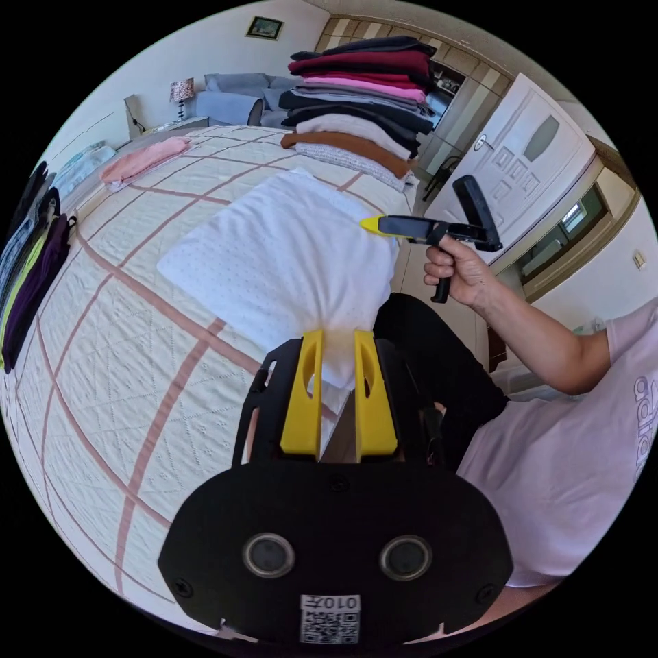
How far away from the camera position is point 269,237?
0.208 meters

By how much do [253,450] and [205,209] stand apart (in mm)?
327

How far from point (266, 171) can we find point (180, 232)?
0.239m

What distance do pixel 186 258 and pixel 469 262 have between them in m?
0.337

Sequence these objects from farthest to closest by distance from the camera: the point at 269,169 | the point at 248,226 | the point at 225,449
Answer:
the point at 269,169 → the point at 248,226 → the point at 225,449

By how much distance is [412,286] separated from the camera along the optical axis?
1171mm

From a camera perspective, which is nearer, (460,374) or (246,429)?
(246,429)

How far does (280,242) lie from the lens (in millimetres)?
207

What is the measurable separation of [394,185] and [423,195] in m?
2.297

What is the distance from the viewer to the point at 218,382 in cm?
14.4

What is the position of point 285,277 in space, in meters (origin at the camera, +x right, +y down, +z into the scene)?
(-0.048, -0.061, 0.191)

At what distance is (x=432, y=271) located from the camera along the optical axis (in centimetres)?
22.7

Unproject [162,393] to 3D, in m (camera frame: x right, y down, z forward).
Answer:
(-0.145, 0.049, 0.123)

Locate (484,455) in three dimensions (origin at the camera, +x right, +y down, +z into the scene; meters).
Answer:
(0.265, 0.206, 0.230)

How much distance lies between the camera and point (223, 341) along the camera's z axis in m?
0.156

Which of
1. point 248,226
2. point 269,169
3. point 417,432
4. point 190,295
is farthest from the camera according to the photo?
point 269,169

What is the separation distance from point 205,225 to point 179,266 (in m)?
0.073

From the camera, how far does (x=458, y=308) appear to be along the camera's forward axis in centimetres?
127.2

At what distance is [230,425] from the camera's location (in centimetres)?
13.7

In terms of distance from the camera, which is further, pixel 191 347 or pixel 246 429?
pixel 191 347

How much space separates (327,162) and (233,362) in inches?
21.14

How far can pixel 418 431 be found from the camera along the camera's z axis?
0.065 metres

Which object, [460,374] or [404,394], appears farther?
[460,374]
